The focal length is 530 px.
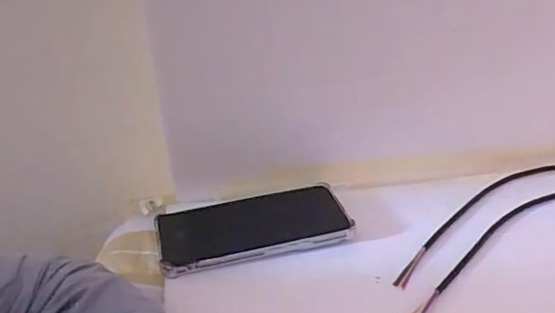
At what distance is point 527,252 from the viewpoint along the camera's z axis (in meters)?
0.431

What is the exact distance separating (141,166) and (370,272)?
281 millimetres

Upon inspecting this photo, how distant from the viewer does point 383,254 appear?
1.421ft

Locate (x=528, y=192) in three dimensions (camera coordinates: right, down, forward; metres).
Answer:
(0.237, 0.034, 0.497)

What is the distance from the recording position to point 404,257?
1.404ft

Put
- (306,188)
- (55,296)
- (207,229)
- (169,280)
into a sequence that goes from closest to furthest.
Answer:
(55,296), (169,280), (207,229), (306,188)

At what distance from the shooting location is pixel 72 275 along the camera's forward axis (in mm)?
345

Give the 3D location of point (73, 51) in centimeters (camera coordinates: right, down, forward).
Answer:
(-19.0, -9.8, 48.9)

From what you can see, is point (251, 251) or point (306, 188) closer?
point (251, 251)

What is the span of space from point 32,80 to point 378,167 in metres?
0.354

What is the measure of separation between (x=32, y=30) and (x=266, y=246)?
0.296 m

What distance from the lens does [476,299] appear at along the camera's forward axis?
1.284ft

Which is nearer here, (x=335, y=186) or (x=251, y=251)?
(x=251, y=251)

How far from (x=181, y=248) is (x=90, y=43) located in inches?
8.09

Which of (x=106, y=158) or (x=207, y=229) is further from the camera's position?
(x=106, y=158)

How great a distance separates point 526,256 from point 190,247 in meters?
0.273

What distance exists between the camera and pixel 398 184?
0.515 metres

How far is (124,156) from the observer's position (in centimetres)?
56.7

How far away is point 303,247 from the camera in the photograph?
0.435 m

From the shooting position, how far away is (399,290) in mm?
402

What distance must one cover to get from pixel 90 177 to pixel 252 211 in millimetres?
223

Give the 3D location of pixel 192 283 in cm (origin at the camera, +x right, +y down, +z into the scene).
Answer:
(-6.6, 9.8, 40.8)

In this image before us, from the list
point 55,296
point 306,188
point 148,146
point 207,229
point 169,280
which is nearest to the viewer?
point 55,296
